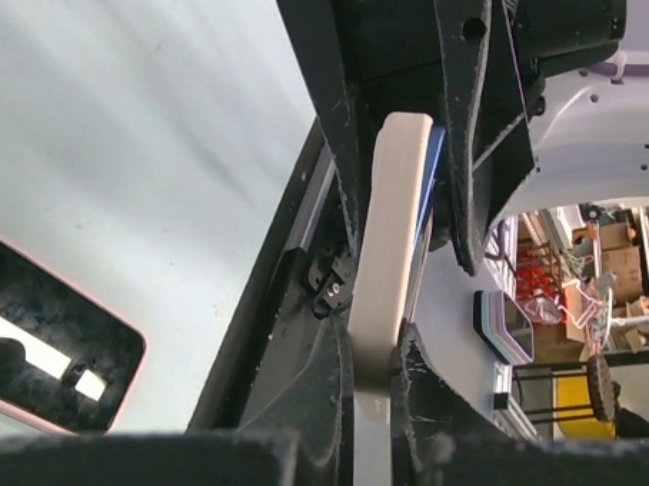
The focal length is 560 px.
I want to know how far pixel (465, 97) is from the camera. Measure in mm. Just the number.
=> 180
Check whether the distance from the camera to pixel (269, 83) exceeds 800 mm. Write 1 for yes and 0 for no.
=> 0
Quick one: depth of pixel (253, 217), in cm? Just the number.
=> 49.4
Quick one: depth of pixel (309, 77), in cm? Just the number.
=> 20.8
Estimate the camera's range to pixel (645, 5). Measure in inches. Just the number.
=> 24.9
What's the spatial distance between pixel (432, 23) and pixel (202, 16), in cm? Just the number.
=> 33.3
